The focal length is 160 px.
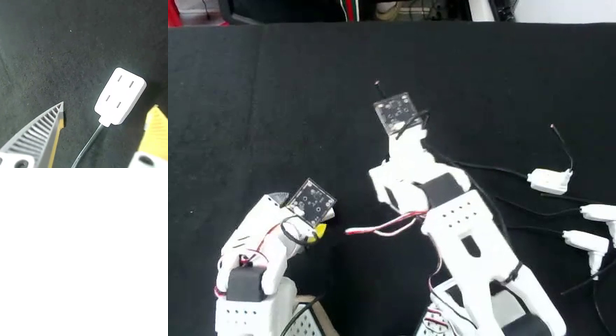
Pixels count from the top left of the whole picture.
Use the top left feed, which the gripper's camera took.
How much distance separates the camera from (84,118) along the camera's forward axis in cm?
17.8

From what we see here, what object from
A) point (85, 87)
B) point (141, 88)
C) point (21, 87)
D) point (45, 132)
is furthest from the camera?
point (21, 87)

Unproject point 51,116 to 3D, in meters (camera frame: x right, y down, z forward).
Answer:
(-0.022, 0.022, 0.107)

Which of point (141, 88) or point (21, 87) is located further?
point (21, 87)

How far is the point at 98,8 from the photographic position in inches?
7.88

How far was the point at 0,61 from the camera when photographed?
26.3 cm

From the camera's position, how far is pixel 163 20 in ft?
0.540

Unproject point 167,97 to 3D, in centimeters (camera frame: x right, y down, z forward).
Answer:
(7.5, 1.2, 14.9)

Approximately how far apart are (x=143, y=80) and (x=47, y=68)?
12.7 centimetres

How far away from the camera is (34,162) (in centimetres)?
7.2

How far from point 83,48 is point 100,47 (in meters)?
0.022

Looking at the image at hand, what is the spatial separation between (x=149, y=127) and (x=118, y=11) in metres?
0.140

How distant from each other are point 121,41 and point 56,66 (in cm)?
8.6

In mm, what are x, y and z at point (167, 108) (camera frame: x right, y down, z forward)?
(74, 21, 147)

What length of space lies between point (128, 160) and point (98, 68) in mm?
96

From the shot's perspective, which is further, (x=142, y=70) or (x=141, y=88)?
(x=142, y=70)

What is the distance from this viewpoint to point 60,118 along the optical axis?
0.365ft

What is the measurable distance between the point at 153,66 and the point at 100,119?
7.2 cm

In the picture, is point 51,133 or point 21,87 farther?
point 21,87

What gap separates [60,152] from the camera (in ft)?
0.593

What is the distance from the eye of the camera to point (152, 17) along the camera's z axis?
0.169 meters

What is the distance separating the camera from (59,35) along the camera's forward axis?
0.715 feet

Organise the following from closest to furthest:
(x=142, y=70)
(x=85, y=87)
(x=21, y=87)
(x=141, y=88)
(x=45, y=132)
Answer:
1. (x=45, y=132)
2. (x=141, y=88)
3. (x=142, y=70)
4. (x=85, y=87)
5. (x=21, y=87)
